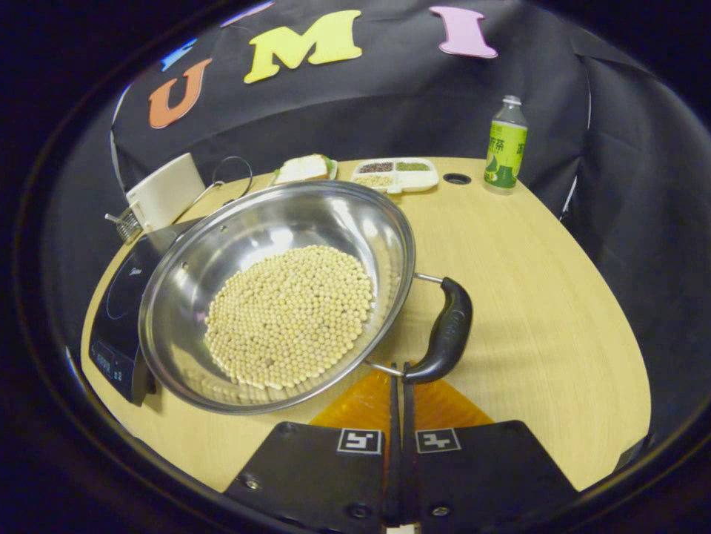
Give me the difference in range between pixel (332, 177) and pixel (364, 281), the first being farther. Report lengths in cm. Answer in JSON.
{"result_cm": 22.5}
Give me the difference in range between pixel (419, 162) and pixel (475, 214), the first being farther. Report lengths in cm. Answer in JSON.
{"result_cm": 14.4}
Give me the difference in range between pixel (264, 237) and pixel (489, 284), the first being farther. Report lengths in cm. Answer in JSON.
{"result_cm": 7.9}
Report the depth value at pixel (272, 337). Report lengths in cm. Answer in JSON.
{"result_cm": 20.4}
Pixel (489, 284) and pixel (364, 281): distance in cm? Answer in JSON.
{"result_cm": 12.9}
